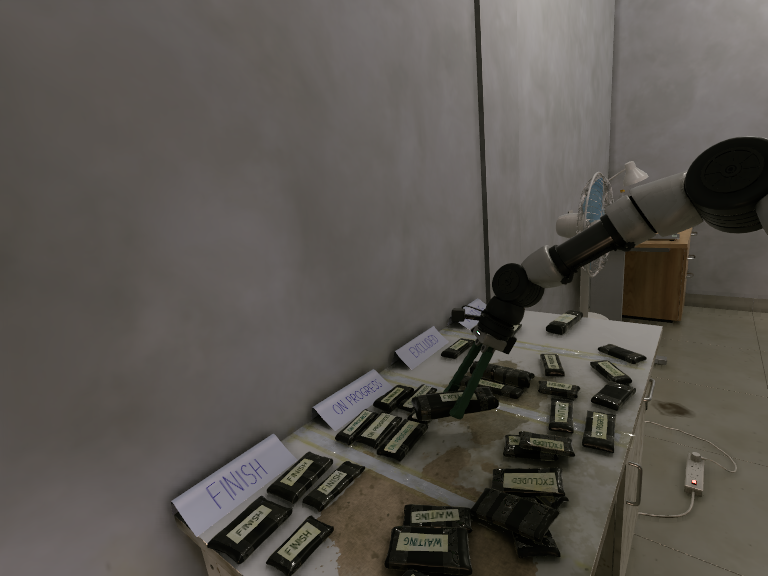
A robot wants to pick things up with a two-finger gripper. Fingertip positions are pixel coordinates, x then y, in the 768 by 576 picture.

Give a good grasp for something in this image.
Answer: [[545, 415], [577, 419]]

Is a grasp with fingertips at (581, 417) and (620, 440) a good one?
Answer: Yes

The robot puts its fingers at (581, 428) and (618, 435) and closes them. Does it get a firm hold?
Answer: Yes

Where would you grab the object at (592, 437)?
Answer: [[579, 429], [620, 437]]

